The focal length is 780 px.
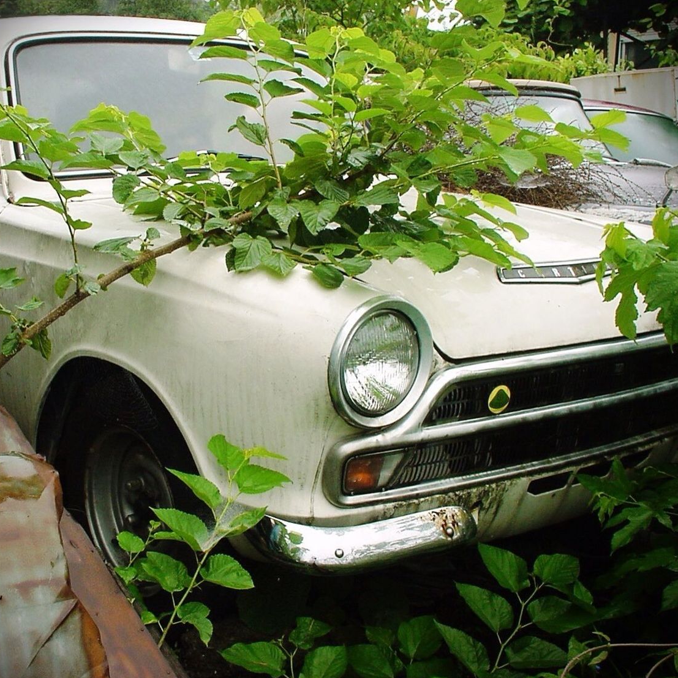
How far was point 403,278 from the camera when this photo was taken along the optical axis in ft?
6.11

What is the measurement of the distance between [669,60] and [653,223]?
12.9 metres

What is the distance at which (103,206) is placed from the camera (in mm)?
2337

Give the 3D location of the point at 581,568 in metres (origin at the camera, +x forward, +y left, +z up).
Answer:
(2.53, -0.79, -0.75)

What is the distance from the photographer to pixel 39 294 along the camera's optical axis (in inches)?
86.8

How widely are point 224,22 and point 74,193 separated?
20.8 inches

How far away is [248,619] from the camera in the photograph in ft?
6.71

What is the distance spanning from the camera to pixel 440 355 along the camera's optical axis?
175 cm

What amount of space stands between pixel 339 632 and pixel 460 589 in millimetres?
504

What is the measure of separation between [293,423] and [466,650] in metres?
0.67

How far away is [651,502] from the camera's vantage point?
196 centimetres

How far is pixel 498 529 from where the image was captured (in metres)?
1.95

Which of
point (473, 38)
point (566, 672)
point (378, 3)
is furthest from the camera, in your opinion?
point (378, 3)

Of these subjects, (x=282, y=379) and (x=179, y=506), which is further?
(x=179, y=506)

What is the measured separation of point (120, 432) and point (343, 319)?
0.83 m

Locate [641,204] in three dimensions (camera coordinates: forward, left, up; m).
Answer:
(3.64, -1.41, 0.62)

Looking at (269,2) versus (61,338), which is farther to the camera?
(269,2)

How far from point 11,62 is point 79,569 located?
6.04ft

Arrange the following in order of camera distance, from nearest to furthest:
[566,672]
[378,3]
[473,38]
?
1. [566,672]
2. [473,38]
3. [378,3]

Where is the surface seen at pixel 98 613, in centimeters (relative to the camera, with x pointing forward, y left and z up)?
(130, 40, -46)

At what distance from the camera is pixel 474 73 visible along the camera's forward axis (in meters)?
1.83

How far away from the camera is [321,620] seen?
7.22 ft
